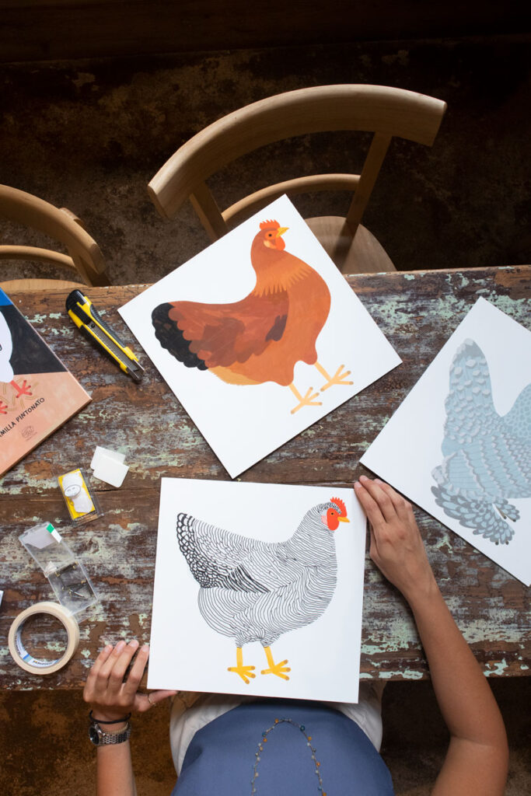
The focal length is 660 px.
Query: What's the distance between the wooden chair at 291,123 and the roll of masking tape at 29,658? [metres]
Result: About 0.83 m apart.
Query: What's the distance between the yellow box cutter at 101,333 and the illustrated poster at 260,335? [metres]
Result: About 0.22 m apart.
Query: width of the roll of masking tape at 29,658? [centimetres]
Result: Close to 10 cm.
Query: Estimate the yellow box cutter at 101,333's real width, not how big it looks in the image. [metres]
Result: I'd say 0.03 m.
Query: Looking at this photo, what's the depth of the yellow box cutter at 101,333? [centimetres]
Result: It's roughly 92 cm from the lens.
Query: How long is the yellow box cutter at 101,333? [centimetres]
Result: About 15 cm.
